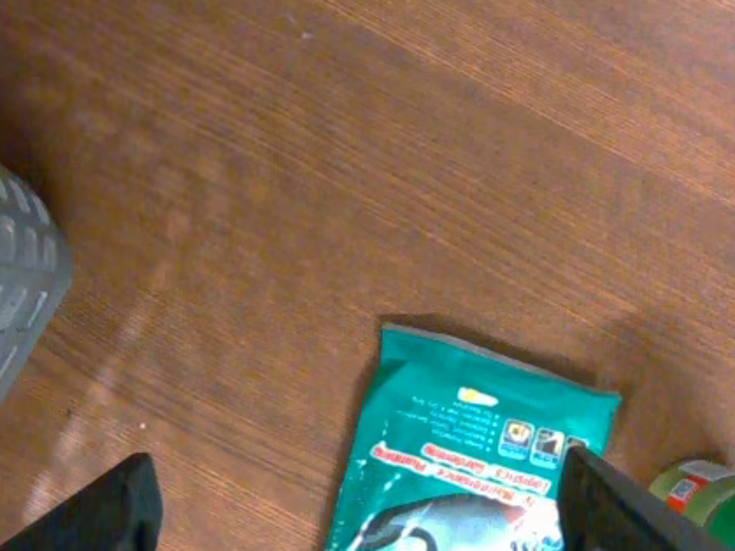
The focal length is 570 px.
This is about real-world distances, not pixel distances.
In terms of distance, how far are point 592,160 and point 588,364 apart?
127mm

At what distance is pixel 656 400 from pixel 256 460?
9.52 inches

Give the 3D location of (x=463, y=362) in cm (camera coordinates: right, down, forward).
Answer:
(5.5, 4.9, 32.3)

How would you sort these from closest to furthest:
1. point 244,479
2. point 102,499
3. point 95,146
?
point 102,499 → point 244,479 → point 95,146

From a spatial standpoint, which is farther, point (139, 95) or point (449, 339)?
point (139, 95)

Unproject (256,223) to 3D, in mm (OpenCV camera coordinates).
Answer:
(-67, -31, 348)

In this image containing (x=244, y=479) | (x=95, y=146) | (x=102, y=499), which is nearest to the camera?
(x=102, y=499)

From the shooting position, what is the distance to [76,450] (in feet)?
1.075

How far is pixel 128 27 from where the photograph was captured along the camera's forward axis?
1.183 feet

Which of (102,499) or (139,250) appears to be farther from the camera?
(139,250)

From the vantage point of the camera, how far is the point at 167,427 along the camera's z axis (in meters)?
0.331

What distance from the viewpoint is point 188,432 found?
1.086 ft

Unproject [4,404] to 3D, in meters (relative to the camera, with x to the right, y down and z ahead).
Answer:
(-0.213, 0.076, 0.329)

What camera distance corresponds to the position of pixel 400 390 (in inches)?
12.63

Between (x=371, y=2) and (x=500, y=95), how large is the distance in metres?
0.103

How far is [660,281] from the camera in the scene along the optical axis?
0.352 m

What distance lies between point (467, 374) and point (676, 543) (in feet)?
0.834

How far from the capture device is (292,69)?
0.361 meters

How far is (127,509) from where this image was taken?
8.2cm

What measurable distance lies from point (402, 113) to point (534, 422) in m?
0.201

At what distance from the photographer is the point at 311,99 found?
359 mm

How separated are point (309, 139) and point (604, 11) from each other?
21.0 cm

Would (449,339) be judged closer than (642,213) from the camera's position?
Yes
